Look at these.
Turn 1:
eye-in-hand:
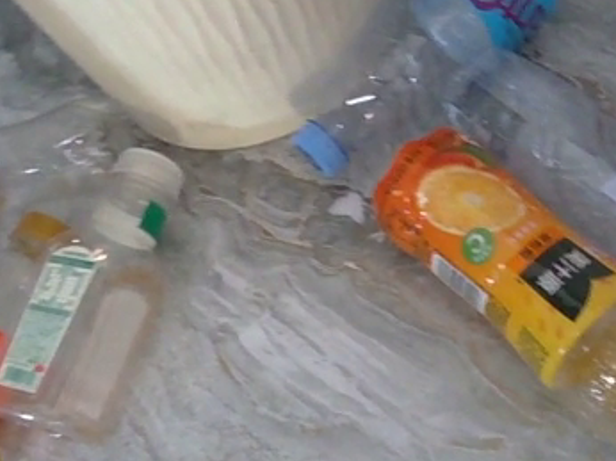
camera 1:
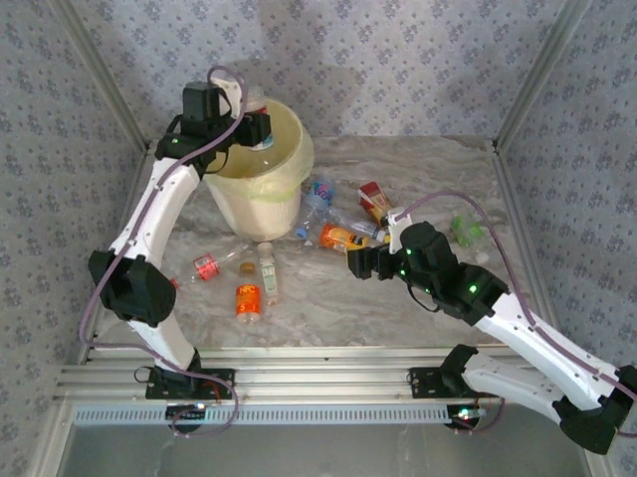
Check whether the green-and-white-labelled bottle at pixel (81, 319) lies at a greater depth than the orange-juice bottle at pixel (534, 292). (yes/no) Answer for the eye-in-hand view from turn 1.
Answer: Yes
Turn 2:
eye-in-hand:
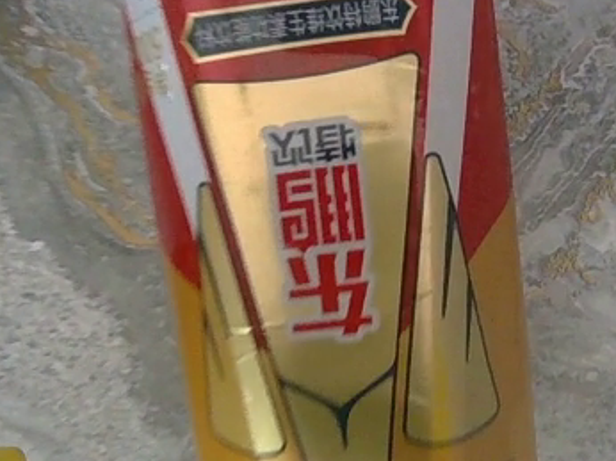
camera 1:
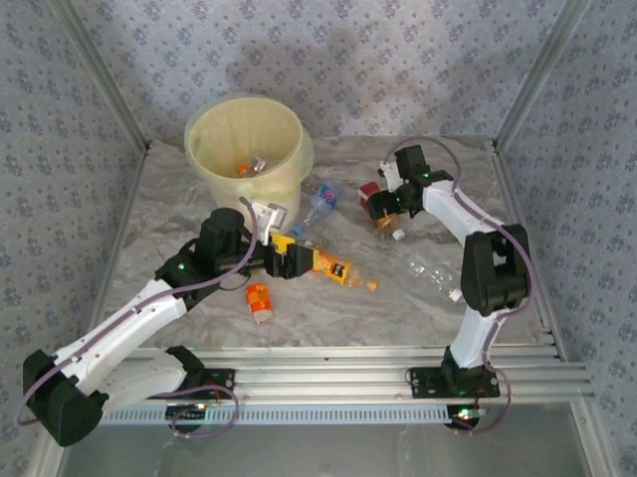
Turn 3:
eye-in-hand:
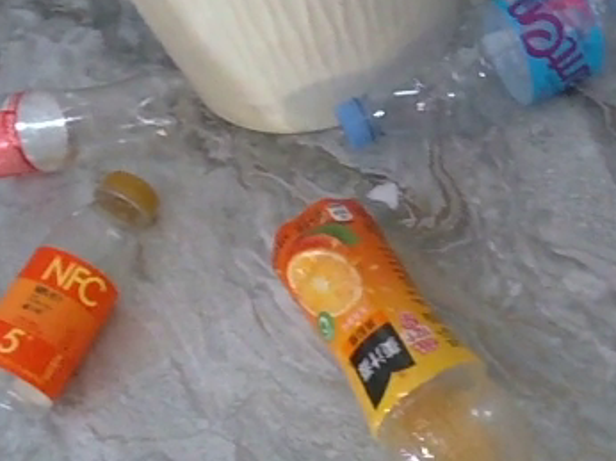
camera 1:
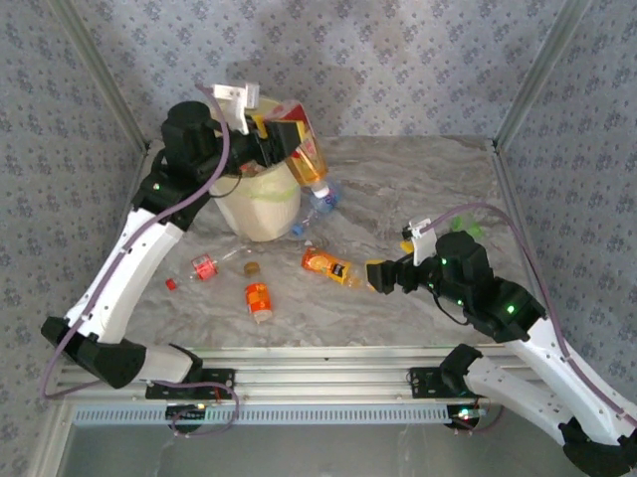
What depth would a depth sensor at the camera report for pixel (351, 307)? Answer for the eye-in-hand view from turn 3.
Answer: About 344 millimetres
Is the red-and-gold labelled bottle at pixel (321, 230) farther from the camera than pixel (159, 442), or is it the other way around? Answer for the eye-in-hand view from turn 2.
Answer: Pixel (159, 442)
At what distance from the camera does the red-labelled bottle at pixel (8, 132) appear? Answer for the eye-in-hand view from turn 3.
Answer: About 491 millimetres
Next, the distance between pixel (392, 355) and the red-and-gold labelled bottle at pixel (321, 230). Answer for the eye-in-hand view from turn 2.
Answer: About 22 millimetres
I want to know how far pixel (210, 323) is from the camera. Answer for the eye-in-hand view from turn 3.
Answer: About 430 millimetres
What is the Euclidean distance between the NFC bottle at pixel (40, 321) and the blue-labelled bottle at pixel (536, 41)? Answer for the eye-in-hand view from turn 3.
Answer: About 327 millimetres
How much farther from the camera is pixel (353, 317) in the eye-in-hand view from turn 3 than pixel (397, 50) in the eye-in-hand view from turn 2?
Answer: 235 millimetres
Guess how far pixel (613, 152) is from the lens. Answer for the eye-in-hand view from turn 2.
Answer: About 169 millimetres
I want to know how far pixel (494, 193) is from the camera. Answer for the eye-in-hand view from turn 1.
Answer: About 312 millimetres
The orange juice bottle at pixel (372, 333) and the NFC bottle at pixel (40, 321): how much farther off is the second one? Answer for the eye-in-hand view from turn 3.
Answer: About 61 millimetres
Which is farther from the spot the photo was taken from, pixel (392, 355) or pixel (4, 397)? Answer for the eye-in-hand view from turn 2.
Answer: Pixel (4, 397)
